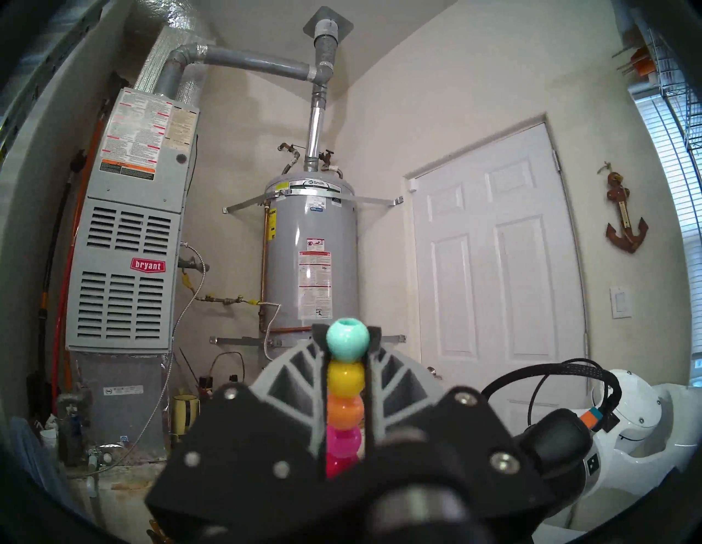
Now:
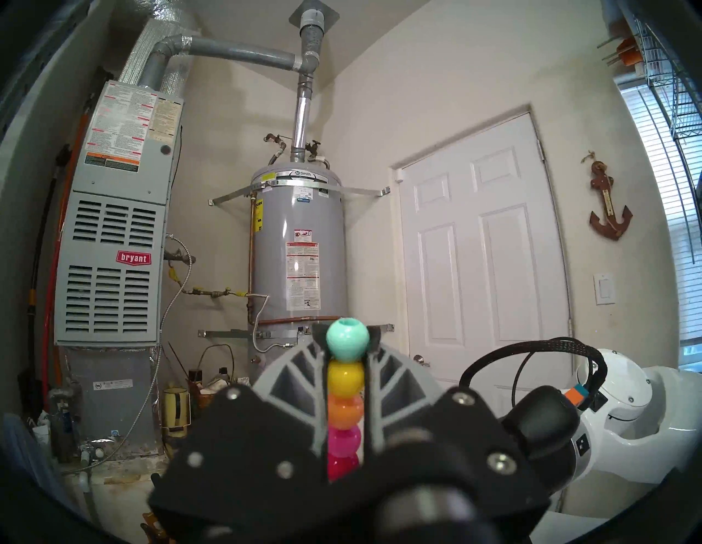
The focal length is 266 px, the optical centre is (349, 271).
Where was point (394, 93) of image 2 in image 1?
[408, 103]
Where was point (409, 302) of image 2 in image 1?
[421, 313]
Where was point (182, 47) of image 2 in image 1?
[198, 56]
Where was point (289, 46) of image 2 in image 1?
[303, 56]
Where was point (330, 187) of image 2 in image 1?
[343, 196]
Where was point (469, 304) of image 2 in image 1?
[483, 316]
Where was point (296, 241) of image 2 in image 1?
[309, 250]
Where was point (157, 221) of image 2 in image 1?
[172, 229]
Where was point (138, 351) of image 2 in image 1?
[150, 358]
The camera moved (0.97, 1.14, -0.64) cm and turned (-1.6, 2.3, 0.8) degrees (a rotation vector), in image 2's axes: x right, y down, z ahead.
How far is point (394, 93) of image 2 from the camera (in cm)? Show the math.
Match in image 1: (408, 103)
Lens distortion: too large to triangulate
Estimated depth ≈ 171.9 cm
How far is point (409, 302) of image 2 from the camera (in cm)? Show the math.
Match in image 1: (421, 313)
Lens distortion: small
Corrected for the turn = (421, 313) rotated by (1.6, -2.3, -0.8) degrees = (410, 304)
Disparity in y = 304 − 302 = 2 px, too small to triangulate
Estimated depth ≈ 153.0 cm
